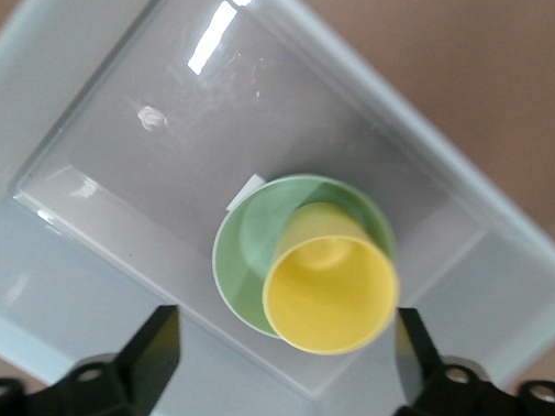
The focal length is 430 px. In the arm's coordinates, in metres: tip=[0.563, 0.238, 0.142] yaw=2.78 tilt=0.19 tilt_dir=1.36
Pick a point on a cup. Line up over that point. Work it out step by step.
Cup: at (331, 277)
Spot straight below the gripper: (294, 185)
Error right in the picture ≈ 0.025 m
Error up in the picture ≈ -0.065 m
Picture right, in the arm's axes = (cos(yaw), sin(yaw)) = (cos(2.78), sin(2.78)) = (-0.935, 0.354)
Picture up, in the arm's axes = (-sin(yaw), cos(yaw)) = (-0.354, -0.935)
Move = error right × picture right + error up × picture up = 0.025 × (-0.935, 0.354) + (-0.065) × (-0.354, -0.935) = (0.000, 0.070) m
Target = tip + move = (0.563, 0.238) + (0.000, 0.070) = (0.563, 0.308) m
Distance to move = √(0.000² + 0.070²) = 0.070 m
Lined up to begin with (within 0.02 m)? 0.070 ≥ 0.02, so no
